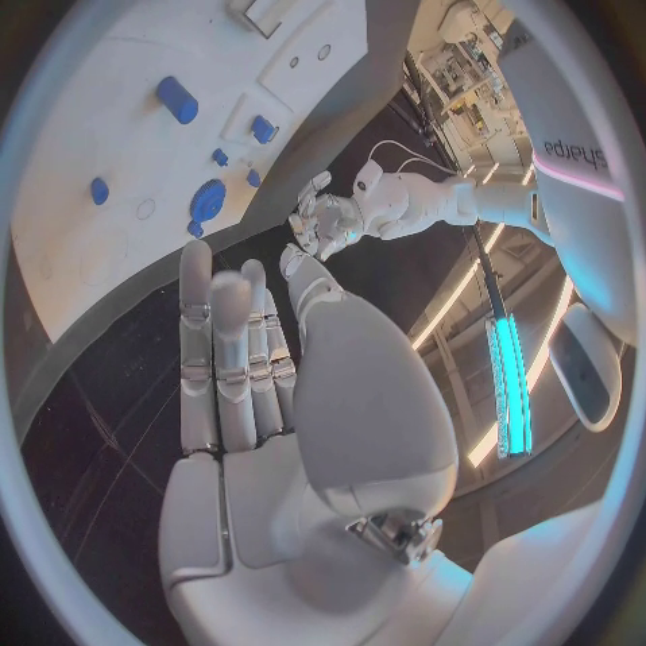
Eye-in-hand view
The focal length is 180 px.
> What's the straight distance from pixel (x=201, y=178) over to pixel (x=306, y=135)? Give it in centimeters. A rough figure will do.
Approx. 25 centimeters
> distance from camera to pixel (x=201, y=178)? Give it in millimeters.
Approx. 178 millimeters
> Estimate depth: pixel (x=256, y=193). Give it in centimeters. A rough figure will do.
Approx. 35 centimeters
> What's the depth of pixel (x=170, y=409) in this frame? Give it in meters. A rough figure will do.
Approx. 0.55 meters
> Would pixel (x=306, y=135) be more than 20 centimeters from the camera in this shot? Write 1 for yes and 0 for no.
1
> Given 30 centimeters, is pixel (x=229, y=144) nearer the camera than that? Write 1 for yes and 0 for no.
1
